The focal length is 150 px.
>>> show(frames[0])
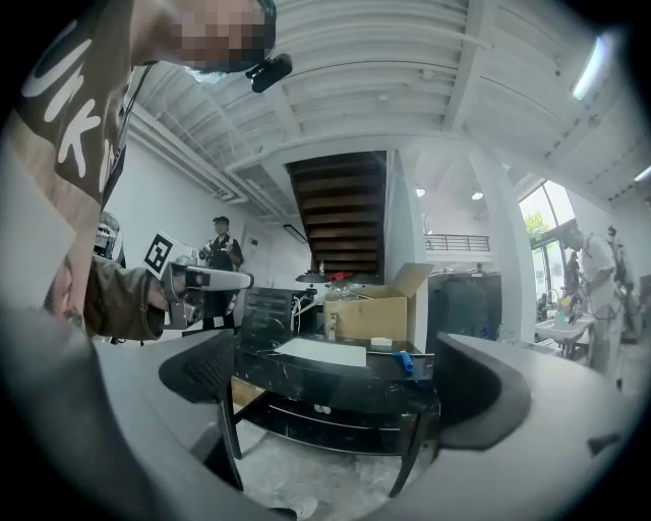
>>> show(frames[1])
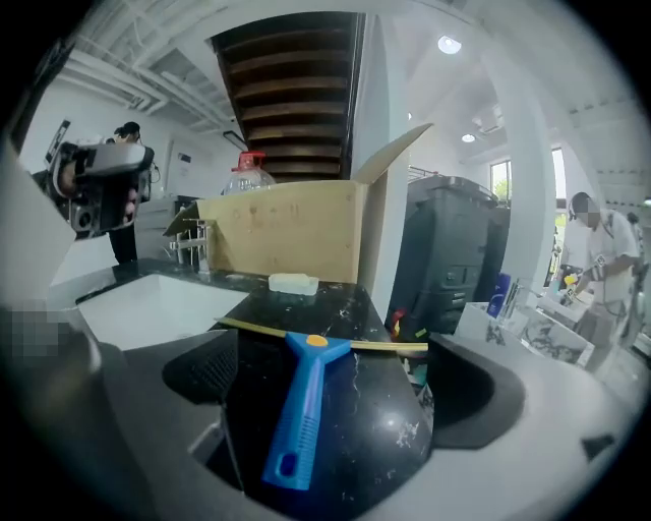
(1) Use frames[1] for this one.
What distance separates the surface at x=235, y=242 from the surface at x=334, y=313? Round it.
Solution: approx. 0.4 m
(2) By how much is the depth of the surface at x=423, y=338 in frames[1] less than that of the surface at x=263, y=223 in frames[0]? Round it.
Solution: 2.7 m
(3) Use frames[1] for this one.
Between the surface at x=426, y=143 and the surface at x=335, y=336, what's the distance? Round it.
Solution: approx. 6.9 m
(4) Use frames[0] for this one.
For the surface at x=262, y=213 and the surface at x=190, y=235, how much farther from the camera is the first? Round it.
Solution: approx. 1.4 m
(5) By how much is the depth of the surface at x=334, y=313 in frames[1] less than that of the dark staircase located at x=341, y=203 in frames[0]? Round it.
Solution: 1.9 m
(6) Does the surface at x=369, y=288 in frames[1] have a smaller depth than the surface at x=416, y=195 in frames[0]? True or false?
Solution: true
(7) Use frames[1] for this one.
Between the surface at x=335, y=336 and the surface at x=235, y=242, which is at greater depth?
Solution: the surface at x=235, y=242
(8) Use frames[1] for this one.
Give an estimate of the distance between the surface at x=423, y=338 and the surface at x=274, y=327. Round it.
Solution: approx. 0.9 m
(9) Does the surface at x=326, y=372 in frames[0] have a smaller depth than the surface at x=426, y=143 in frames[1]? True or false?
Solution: true
